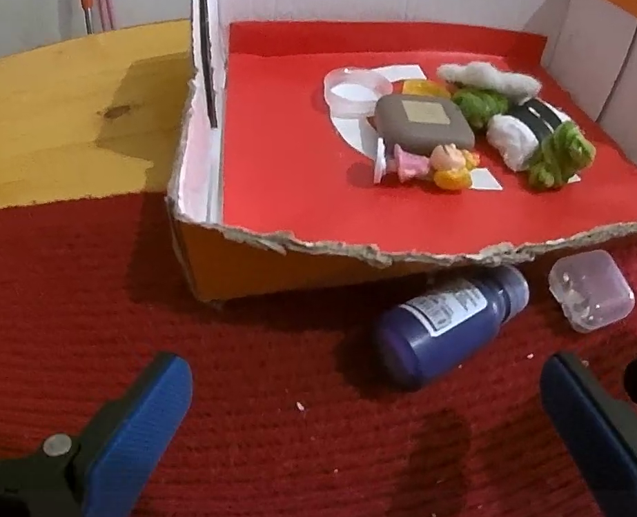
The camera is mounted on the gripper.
The surface at (280,401) is at a depth of 5.2 in.
The surface at (486,313) is at a depth of 5.1 in.
The surface at (275,85) is at a depth of 9.9 in.
The red knitted mat seen at (18,343) is at a depth of 5.4 in.
